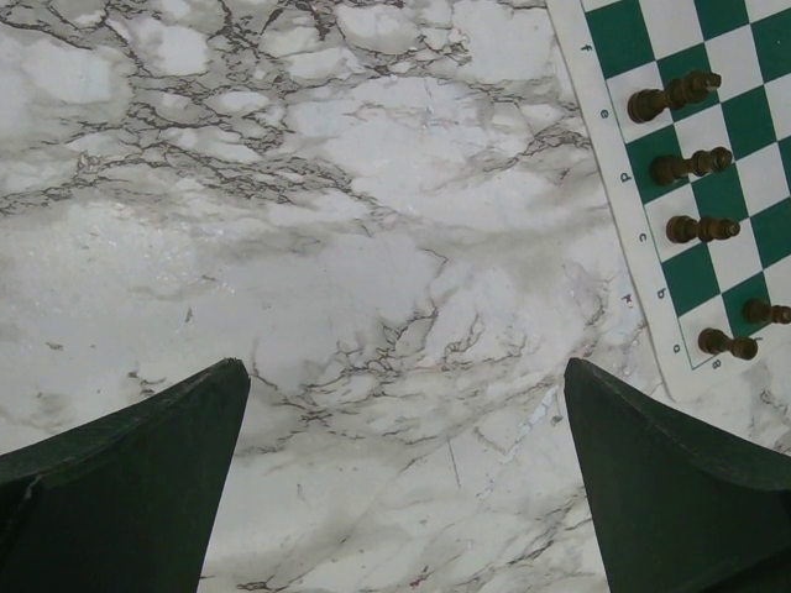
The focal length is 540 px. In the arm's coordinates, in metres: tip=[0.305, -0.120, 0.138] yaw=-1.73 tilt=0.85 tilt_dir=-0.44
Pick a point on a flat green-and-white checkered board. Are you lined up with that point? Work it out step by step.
Flat green-and-white checkered board: pixel (766, 124)
Going straight down, the gripper lands at: (336, 326)
Offset right in the picture: about 0.270 m
Offset up in the picture: about 0.121 m
Picture right, in the arm's axes = (cos(yaw), sin(yaw)) = (cos(-1.73), sin(-1.73)) = (-0.159, -0.987)
Picture up, in the arm's axes = (-sin(yaw), cos(yaw)) = (0.987, -0.159)
Move = offset right * picture right + offset up * picture up = 0.270 * (-0.159, -0.987) + 0.121 * (0.987, -0.159) = (0.076, -0.286) m
New position = tip + move = (0.305, -0.120) + (0.076, -0.286) = (0.381, -0.406) m
Distance to move = sqrt(0.076^2 + (-0.286)^2) = 0.296 m
Lined up (within 0.02 m)? 0.296 >= 0.02, so no
